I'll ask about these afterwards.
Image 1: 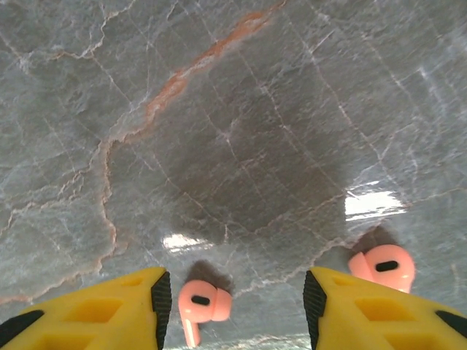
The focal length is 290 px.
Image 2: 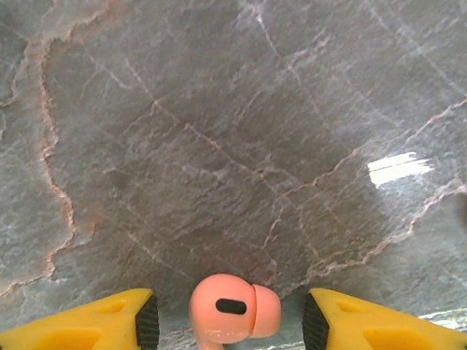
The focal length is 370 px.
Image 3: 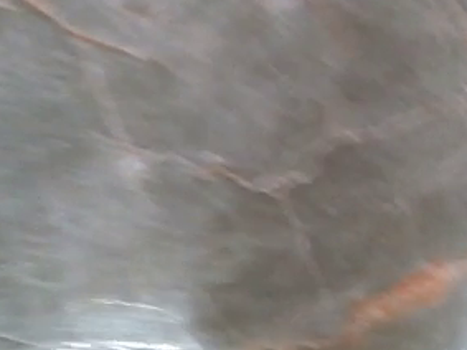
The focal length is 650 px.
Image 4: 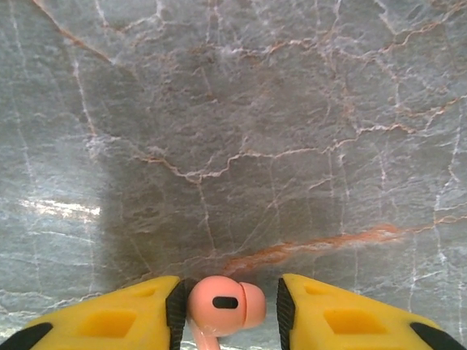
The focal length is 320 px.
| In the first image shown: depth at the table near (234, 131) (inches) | 4.0 |
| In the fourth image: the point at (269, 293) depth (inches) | 3.8 |
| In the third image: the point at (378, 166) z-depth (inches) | 4.5 |
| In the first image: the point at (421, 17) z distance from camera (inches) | 3.4 |
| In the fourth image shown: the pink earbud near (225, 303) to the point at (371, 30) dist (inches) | 3.1 |
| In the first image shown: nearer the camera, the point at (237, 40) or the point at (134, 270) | point at (237, 40) |
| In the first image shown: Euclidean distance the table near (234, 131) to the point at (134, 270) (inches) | 2.9 |
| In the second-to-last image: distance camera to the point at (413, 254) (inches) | 4.5 |
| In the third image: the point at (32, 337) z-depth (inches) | 5.1 |
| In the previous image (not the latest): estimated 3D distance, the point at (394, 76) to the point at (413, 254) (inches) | 1.3 |
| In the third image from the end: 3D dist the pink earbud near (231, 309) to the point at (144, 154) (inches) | 1.6 |
